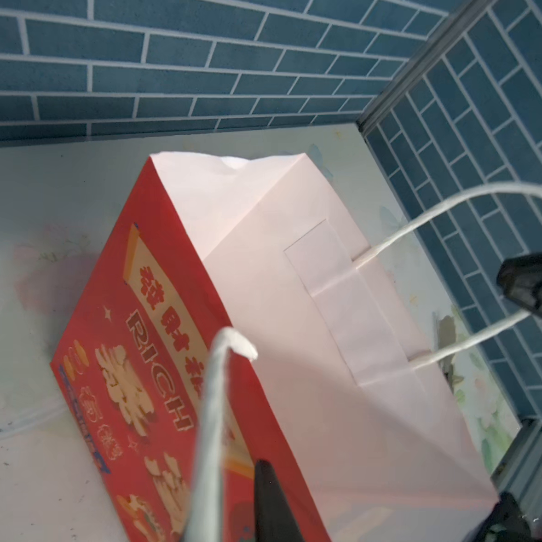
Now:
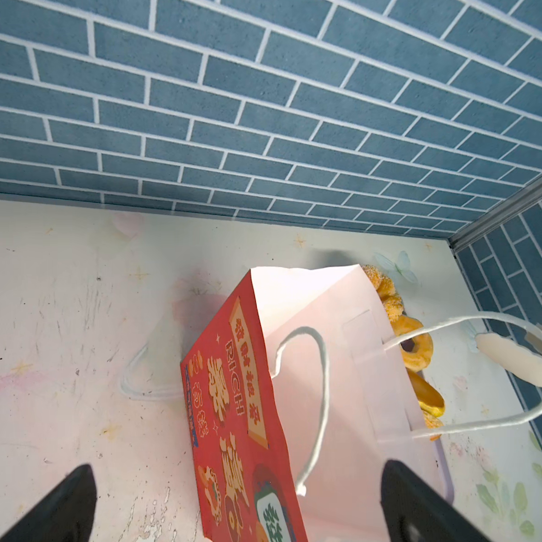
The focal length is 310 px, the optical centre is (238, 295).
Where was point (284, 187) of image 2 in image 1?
[145, 76]
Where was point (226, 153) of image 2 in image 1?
[21, 20]
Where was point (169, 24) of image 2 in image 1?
out of view
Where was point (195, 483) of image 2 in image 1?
[116, 517]
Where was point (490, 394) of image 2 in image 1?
[416, 279]
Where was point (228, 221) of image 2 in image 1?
[79, 144]
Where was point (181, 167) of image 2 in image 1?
out of view
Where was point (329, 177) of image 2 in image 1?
[203, 50]
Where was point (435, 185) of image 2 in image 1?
[337, 48]
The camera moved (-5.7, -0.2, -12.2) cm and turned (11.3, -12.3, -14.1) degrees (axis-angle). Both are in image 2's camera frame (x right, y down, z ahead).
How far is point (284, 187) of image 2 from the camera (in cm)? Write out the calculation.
In image 1: (145, 76)
Lens distortion: small, but non-square pixels can throw off triangulation
Estimated depth ≈ 57.8 cm
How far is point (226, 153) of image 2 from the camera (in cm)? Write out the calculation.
In image 1: (21, 20)
Lens distortion: small, but non-square pixels can throw off triangulation
Estimated depth ≈ 48.9 cm
